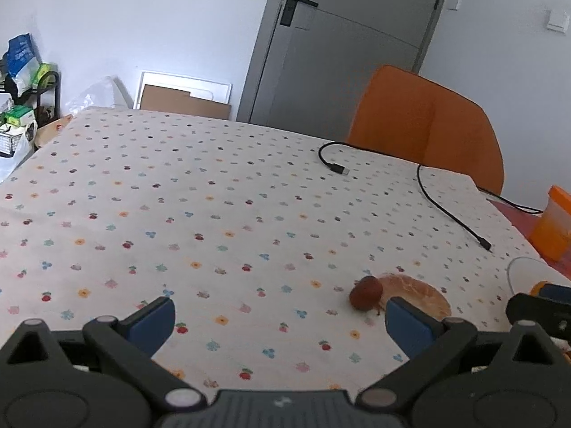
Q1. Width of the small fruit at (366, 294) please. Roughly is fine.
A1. 3 centimeters

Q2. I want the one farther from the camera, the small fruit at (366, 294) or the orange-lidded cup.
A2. the orange-lidded cup

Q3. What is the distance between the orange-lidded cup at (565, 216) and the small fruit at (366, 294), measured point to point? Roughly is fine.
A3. 47 centimeters

